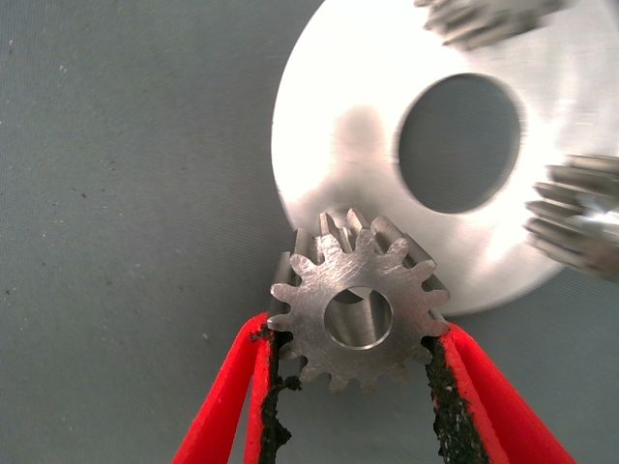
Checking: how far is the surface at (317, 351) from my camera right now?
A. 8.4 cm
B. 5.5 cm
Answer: A
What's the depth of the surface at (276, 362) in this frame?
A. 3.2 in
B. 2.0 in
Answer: A
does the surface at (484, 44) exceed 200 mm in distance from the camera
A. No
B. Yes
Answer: A
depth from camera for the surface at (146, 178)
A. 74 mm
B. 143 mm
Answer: B
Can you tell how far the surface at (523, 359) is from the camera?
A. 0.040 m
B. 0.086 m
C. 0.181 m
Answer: C
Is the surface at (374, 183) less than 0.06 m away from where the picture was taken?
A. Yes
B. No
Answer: B
